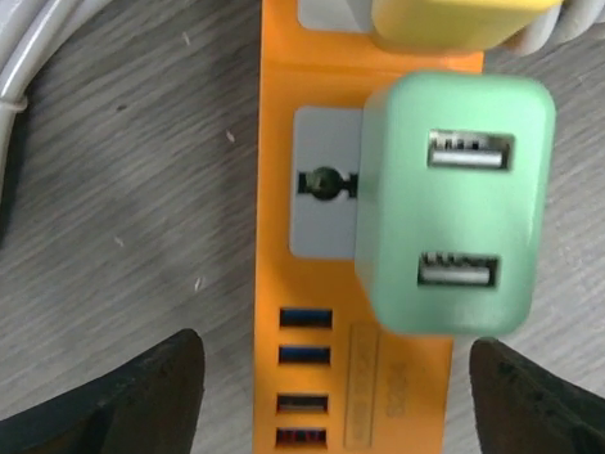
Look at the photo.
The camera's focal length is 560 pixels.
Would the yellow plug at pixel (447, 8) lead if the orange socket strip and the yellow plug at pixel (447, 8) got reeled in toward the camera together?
yes
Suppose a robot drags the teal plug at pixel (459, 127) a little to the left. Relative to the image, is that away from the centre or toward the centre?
toward the centre
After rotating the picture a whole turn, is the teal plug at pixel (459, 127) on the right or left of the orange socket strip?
right
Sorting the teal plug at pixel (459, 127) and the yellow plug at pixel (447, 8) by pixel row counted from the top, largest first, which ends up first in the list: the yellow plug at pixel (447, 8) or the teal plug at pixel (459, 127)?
the teal plug
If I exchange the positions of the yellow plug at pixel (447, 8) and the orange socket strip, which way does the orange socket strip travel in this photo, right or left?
right
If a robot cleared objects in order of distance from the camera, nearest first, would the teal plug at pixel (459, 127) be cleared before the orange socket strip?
yes
